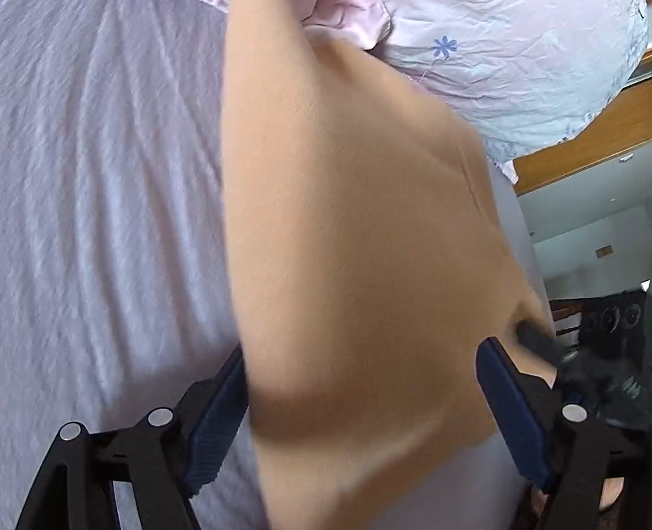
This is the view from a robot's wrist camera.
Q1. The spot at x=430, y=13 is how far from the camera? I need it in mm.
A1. 207 millimetres or so.

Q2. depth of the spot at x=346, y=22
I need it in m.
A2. 0.213 metres.

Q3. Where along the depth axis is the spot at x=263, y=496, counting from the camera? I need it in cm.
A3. Depth: 10.4 centimetres.

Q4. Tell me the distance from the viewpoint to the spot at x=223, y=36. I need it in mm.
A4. It's 158 millimetres away.

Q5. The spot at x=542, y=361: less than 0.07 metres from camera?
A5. No.

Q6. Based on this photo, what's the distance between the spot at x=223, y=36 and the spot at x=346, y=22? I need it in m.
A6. roughly 0.104 metres

